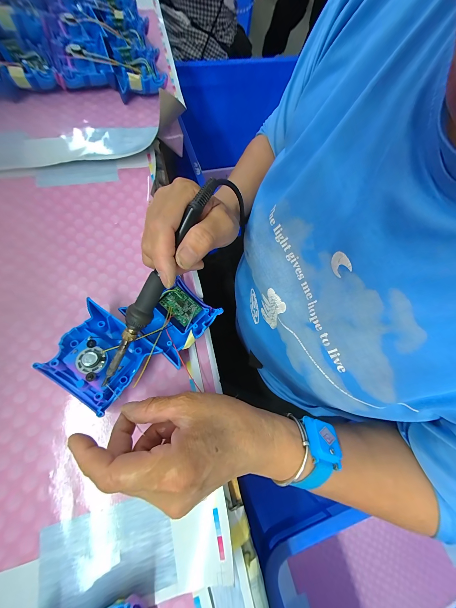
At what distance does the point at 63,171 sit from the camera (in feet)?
1.04

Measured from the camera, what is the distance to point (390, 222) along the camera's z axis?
0.477ft

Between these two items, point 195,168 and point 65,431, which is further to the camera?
point 195,168

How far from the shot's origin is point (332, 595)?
531mm

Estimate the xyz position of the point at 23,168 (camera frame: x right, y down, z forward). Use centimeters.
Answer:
(-28.0, -18.6, 30.6)

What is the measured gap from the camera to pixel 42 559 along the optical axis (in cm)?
18.9

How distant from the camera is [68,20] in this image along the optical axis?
14.92 inches

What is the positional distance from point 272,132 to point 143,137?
0.642ft

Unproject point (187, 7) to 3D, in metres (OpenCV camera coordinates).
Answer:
(-0.120, -0.873, 0.659)

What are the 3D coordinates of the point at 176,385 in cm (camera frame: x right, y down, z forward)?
(-5.8, 9.2, 25.1)

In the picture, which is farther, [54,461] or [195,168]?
[195,168]

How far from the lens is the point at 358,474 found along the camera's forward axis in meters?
0.22

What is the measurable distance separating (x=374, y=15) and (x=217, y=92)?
0.73 m

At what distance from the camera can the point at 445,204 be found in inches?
4.87

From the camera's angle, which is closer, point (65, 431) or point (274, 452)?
point (274, 452)

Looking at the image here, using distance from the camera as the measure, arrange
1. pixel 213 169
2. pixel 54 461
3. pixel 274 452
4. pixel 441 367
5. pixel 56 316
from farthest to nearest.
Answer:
pixel 213 169, pixel 56 316, pixel 54 461, pixel 274 452, pixel 441 367

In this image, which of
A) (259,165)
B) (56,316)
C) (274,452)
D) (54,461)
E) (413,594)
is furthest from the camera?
(413,594)

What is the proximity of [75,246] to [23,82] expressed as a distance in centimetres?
27.6

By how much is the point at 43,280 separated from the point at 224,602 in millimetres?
377

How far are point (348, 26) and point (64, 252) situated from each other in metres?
0.35

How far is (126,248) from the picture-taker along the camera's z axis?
0.30 m

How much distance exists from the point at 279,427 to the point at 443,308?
0.494 ft

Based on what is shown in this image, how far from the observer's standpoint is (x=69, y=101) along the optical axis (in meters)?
0.36
